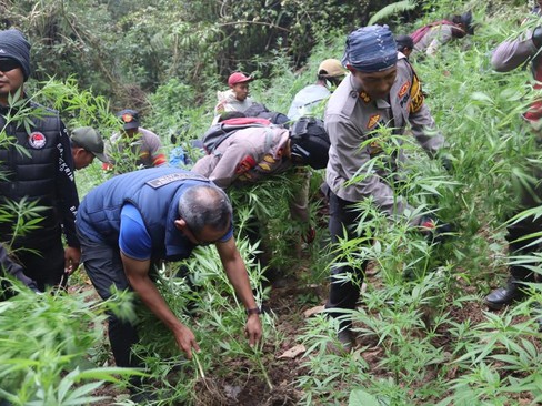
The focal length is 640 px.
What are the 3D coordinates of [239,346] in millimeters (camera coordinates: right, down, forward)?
(-167, 761, 3421)

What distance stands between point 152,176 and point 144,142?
262 centimetres

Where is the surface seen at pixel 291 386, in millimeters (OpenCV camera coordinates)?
(114, 1013, 3553)

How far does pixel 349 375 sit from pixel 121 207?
1.40 metres

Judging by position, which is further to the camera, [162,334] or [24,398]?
[162,334]

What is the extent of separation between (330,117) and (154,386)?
1.73m

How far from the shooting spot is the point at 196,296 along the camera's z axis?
3.65 meters

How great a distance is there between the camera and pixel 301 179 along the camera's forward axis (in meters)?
4.70

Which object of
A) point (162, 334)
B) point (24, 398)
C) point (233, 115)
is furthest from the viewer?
point (233, 115)

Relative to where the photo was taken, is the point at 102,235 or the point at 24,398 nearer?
the point at 24,398

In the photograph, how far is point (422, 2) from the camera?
11340mm

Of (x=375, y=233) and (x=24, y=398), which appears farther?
(x=375, y=233)

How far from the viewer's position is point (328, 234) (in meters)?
5.09

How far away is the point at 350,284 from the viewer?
3.64 meters

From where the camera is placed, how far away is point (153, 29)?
15.2m

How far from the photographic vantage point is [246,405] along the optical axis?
3.48 meters

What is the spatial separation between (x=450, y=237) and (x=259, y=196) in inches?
68.2

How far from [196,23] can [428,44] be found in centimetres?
698

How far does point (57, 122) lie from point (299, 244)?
6.65ft

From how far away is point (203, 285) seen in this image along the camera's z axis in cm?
371

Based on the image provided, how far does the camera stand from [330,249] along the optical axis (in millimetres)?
4167

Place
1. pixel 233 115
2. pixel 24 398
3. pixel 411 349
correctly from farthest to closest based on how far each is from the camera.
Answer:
pixel 233 115 > pixel 411 349 > pixel 24 398

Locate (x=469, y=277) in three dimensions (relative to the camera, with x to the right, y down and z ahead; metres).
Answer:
(0.95, 0.36, 3.06)
